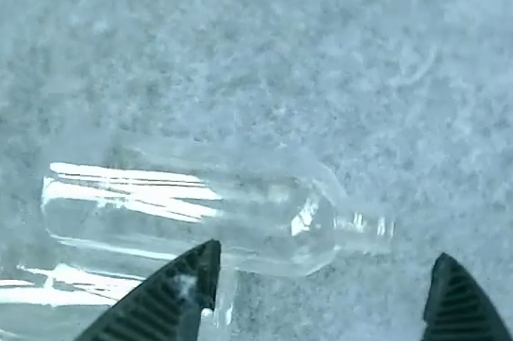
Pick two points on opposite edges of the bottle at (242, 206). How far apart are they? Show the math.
True size: about 14.1 cm
Endpoints: (43, 187), (393, 222)
Apparent size = sqrt((393 - 43)^2 + (222 - 187)^2) = 352 px
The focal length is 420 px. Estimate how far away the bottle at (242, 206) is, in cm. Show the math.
Distance from the camera = focal length * true size / apparent size = 420 * 14.1 / 352 = 16.8 cm
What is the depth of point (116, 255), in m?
0.181
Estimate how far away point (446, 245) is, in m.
0.163
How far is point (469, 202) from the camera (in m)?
0.157
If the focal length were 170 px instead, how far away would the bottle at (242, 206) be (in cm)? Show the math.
Distance from the camera = focal length * true size / apparent size = 170 * 14.1 / 352 = 6.8 cm
